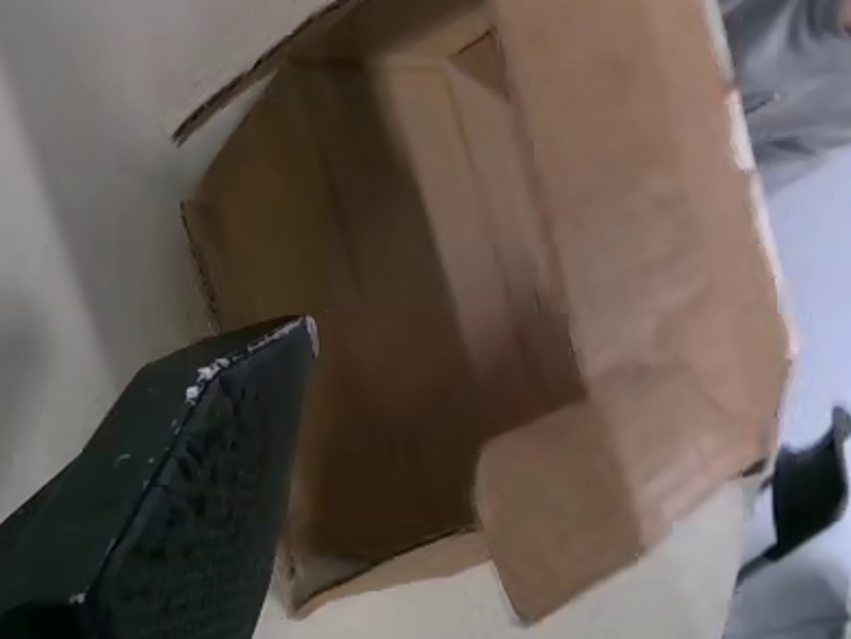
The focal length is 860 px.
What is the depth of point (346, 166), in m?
0.14
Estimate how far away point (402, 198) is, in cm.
14.6
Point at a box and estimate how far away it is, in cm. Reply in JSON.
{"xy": [483, 170], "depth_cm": 17.4}
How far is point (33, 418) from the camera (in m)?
0.10
